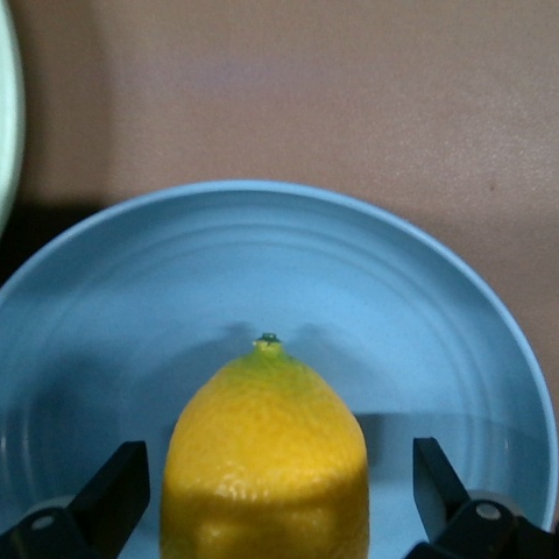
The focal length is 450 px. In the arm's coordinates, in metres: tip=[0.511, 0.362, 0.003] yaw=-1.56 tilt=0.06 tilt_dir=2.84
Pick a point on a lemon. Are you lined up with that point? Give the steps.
Lemon: at (268, 455)
Spot straight below the gripper: (282, 440)
Offset right in the picture ≈ 0.001 m
Offset up in the picture ≈ 0.028 m, ignoring height (the point only appears below the landing spot because of the viewpoint)
Picture right, in the arm's axes = (cos(yaw), sin(yaw)) = (cos(-1.56), sin(-1.56)) = (0.011, -1.000)
Picture up, in the arm's axes = (-sin(yaw), cos(yaw)) = (1.000, 0.011)
Move = offset right · picture right + offset up · picture up = 0.001 · (0.011, -1.000) + 0.028 · (1.000, 0.011) = (0.028, -0.001) m
New position = tip + move = (0.511, 0.362) + (0.028, -0.001) = (0.539, 0.361) m
Distance to move = √(0.028² + (-0.001)²) = 0.028 m
Lined up (within 0.02 m)? 0.028 ≥ 0.02, so no
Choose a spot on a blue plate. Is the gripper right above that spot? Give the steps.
Blue plate: at (401, 292)
Spot straight below the gripper: (282, 440)
Offset right in the picture ≈ 0.040 m
Offset up in the picture ≈ 0.059 m
Picture right, in the arm's axes = (cos(yaw), sin(yaw)) = (cos(-1.56), sin(-1.56)) = (0.011, -1.000)
Picture up, in the arm's axes = (-sin(yaw), cos(yaw)) = (1.000, 0.011)
Move = offset right · picture right + offset up · picture up = 0.040 · (0.011, -1.000) + 0.059 · (1.000, 0.011) = (0.059, -0.039) m
New position = tip + move = (0.511, 0.362) + (0.059, -0.039) = (0.570, 0.323) m
Distance to move = √(0.059² + (-0.039)²) = 0.071 m
Lined up (within 0.02 m)? 0.071 ≥ 0.02, so no
